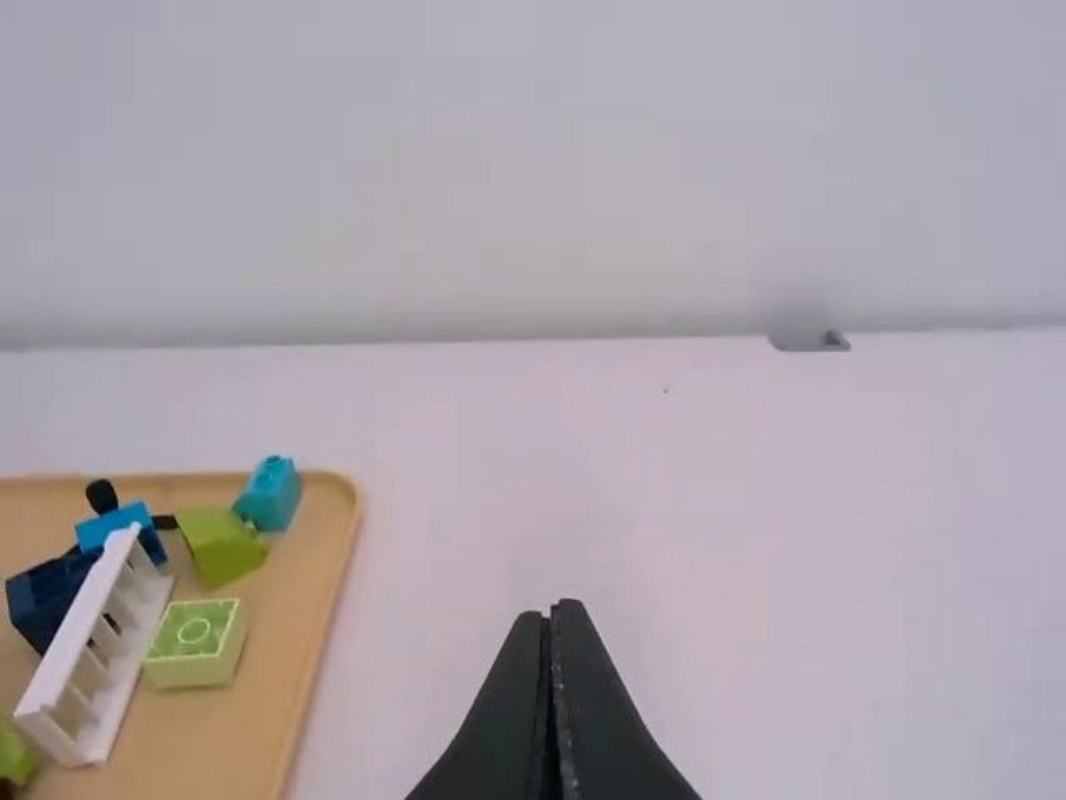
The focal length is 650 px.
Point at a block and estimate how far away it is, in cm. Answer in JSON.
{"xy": [268, 500], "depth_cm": 35.7}
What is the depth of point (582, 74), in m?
0.481
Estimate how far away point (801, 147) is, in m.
0.516
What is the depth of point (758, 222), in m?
0.547
